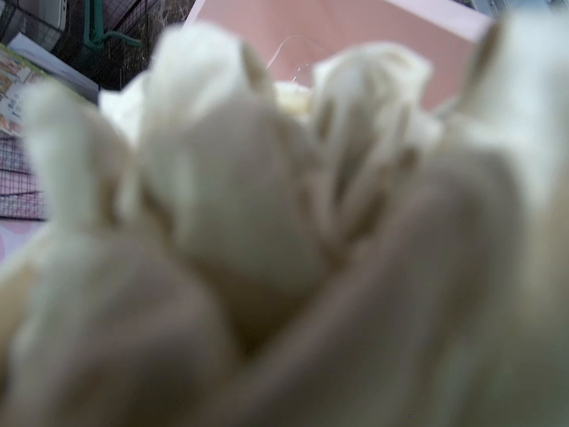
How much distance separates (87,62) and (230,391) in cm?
52.7

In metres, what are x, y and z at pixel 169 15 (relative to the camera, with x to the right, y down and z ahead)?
(-0.220, -0.353, 0.467)

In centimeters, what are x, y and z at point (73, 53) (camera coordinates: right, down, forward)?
(-32.6, -23.2, 36.1)

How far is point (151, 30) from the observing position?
1.602ft

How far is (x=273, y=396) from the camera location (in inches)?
2.02

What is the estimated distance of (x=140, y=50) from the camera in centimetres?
50.1

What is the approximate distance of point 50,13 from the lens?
1.084 feet

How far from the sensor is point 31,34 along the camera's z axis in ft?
1.051

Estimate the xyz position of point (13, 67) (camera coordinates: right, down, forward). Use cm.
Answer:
(-39.4, -20.0, 33.1)

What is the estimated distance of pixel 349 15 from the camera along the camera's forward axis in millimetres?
198

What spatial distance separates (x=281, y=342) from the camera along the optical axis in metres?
0.054

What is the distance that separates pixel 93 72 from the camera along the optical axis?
404 mm

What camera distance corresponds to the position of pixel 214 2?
0.861 ft
